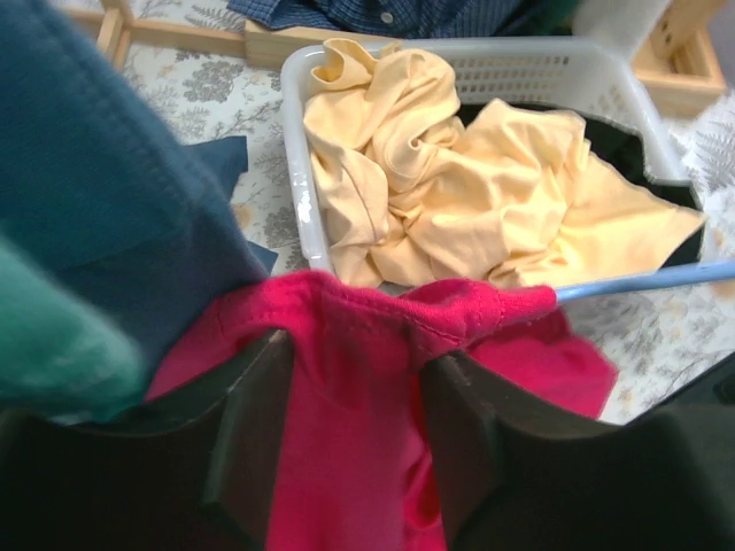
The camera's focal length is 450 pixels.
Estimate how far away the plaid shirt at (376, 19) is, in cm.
45.9
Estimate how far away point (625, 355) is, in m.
0.451
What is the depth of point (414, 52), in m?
0.370
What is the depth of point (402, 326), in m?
0.122
